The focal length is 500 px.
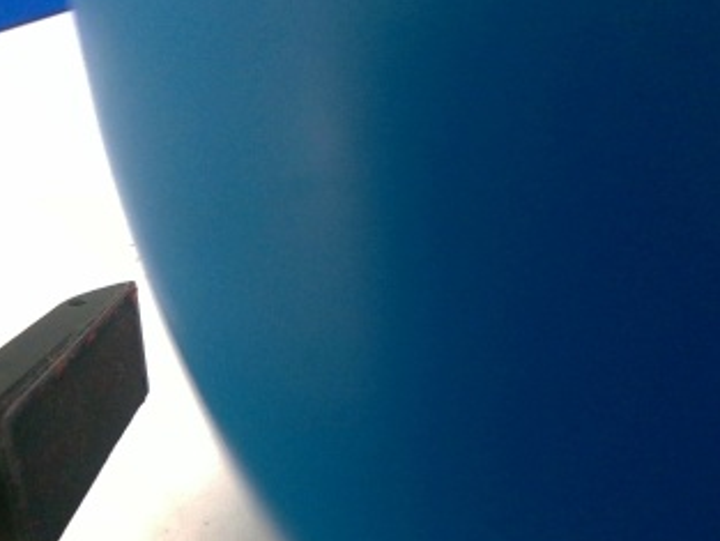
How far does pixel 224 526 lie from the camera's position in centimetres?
14.7

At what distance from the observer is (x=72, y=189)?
234 millimetres

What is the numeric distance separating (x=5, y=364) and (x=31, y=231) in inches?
6.74

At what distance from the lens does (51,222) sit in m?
0.220

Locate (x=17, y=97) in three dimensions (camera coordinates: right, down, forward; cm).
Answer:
(-20.1, -10.1, 28.0)

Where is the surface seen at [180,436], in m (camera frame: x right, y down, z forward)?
(-0.060, 0.055, 0.163)

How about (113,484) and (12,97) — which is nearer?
(113,484)

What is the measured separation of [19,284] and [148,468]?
102mm

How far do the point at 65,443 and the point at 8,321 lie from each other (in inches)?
5.46

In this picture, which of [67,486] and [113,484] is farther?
[113,484]

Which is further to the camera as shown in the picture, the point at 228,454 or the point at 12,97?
the point at 12,97

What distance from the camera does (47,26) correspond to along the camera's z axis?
33.3cm

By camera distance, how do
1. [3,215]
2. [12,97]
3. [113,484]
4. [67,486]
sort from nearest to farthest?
[67,486], [113,484], [3,215], [12,97]

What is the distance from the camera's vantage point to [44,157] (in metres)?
0.248

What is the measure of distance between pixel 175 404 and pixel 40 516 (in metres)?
0.097

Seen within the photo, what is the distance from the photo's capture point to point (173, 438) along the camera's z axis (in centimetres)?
16.2

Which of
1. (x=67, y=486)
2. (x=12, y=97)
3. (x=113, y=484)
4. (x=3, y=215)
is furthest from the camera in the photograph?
(x=12, y=97)

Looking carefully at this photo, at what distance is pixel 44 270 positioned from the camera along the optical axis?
7.99 inches

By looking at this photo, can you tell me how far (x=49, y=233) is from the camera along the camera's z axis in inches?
8.50

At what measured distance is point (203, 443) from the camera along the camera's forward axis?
0.162m

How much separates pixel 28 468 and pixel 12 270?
0.166 m

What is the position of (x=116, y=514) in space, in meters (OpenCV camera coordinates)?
(-0.074, 0.074, 0.147)

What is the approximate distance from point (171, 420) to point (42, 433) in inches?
3.81
